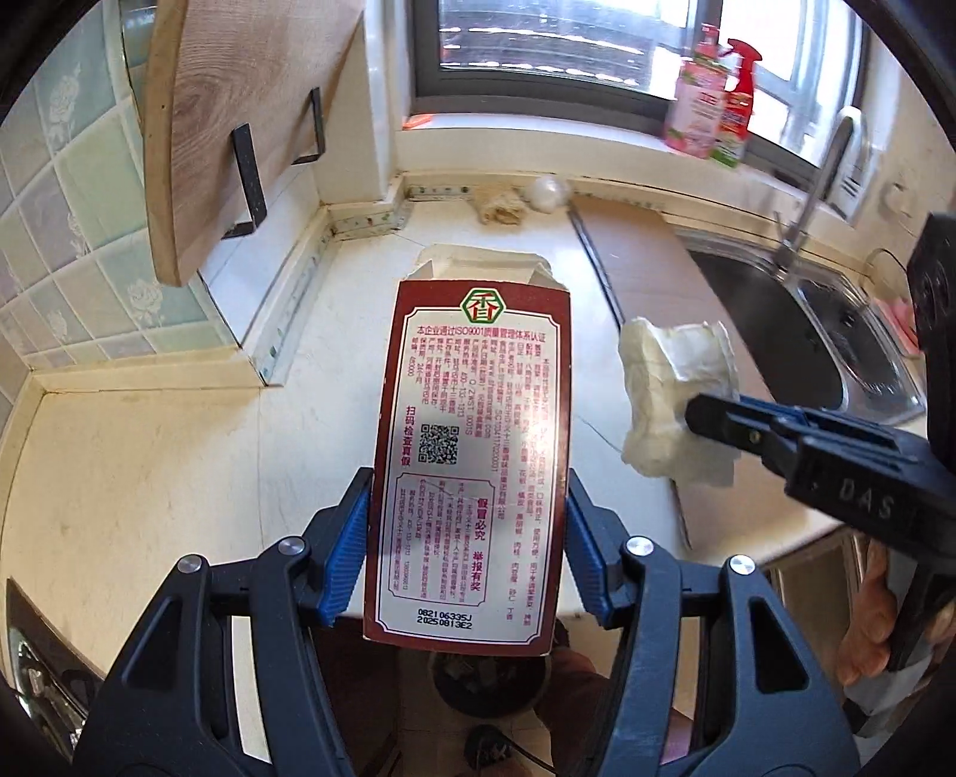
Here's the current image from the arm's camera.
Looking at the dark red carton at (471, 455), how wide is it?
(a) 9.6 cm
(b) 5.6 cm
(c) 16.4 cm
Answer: b
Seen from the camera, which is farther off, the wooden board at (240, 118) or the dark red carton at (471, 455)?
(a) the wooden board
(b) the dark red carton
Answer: a
